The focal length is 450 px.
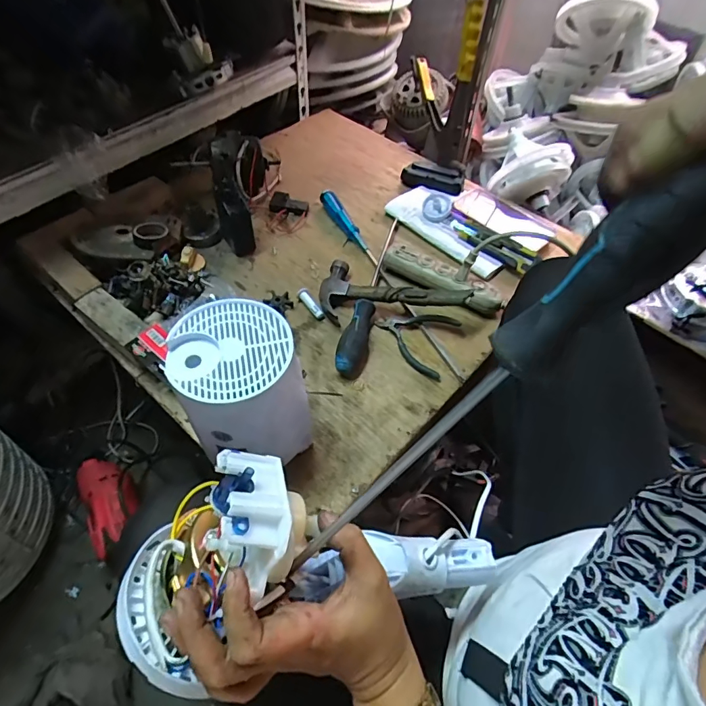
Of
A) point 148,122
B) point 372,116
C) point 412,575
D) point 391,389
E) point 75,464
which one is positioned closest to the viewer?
point 412,575

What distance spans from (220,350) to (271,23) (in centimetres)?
73.0

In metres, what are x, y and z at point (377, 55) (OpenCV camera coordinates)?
(0.052, -0.624, 0.952)

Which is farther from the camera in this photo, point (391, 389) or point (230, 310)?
point (391, 389)

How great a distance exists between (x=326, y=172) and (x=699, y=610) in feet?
2.597

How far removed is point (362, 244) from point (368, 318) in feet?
0.524

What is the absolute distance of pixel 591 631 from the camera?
0.745 feet

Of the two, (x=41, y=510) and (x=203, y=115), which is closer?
(x=41, y=510)

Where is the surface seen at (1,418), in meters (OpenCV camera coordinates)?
(-0.634, 0.118, 0.819)

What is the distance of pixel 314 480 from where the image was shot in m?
0.493

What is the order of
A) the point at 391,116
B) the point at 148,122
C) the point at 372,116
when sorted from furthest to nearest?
the point at 372,116
the point at 391,116
the point at 148,122

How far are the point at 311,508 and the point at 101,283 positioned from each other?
1.327 feet

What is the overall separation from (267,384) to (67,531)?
646 mm

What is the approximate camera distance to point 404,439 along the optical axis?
0.522 metres

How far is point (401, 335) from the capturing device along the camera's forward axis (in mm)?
611

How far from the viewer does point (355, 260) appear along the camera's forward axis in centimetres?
68.5

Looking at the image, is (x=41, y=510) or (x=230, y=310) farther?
(x=41, y=510)

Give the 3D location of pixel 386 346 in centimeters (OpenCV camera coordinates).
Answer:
(4.4, -0.9, 60.2)

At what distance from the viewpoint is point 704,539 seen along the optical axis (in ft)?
0.777

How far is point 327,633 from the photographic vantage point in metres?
0.260

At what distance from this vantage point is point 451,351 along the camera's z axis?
598mm

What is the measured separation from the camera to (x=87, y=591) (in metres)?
0.704

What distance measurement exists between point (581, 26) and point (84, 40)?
832mm
